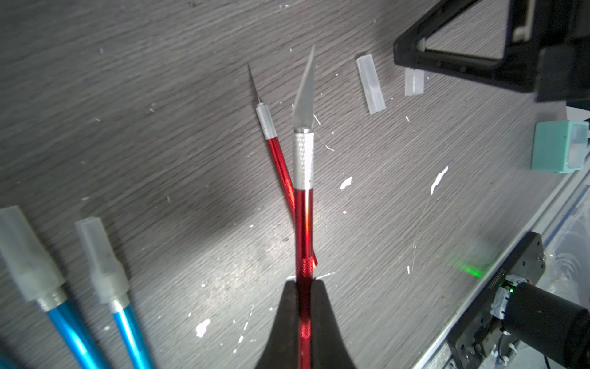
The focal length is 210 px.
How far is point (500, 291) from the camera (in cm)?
25.2
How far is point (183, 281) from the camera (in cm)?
12.6
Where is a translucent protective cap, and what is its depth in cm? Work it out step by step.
Position in the image: (107, 273)
Endpoints: (84, 219), (116, 297)
Span in pixels = sqrt((116 - 84)^2 + (297 - 219)^2) = 84 px
Real span: about 4.0 cm
Distance from the camera = focal length * real span / span in pixels = 210 * 4.0 / 84 = 10.0 cm
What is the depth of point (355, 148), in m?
0.165
